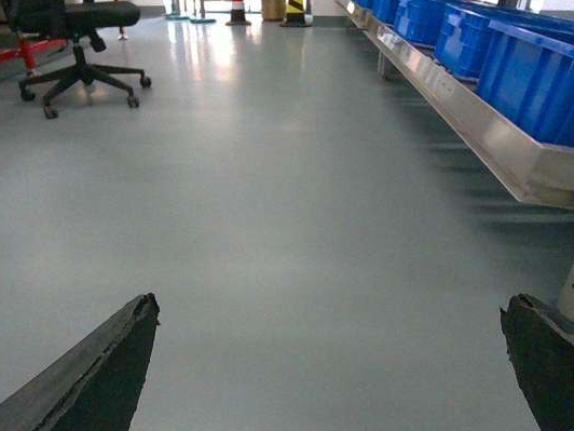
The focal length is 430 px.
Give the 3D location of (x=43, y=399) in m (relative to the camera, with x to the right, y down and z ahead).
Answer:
(-0.039, 0.030, 0.070)

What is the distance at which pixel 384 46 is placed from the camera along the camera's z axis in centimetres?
183.6

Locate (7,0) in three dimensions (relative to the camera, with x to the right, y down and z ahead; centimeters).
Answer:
(-125.0, -96.1, 191.3)

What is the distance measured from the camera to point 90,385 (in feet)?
0.251

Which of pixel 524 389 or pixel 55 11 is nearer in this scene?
pixel 524 389

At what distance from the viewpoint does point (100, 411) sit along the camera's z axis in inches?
3.14

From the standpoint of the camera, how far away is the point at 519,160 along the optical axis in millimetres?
773

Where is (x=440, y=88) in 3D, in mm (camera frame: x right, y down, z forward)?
(417, -346, 1165)

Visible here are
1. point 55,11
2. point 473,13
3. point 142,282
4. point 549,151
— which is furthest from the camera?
point 55,11

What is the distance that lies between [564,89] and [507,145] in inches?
5.27

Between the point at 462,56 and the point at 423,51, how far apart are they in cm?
28.7

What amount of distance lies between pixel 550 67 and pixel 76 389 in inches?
34.89

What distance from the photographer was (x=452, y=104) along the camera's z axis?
1.077 metres

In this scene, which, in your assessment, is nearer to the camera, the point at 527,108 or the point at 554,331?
the point at 554,331

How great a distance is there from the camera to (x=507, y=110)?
2.891 feet

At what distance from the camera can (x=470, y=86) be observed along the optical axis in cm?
109.5

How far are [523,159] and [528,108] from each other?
0.120 metres

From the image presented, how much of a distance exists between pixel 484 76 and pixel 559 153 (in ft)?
1.133

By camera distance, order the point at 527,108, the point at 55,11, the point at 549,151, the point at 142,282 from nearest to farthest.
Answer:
the point at 549,151, the point at 527,108, the point at 142,282, the point at 55,11

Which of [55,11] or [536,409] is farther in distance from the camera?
[55,11]

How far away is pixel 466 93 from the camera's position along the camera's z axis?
1.000 metres

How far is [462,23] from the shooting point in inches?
46.36

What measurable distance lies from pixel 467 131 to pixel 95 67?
75.62 inches
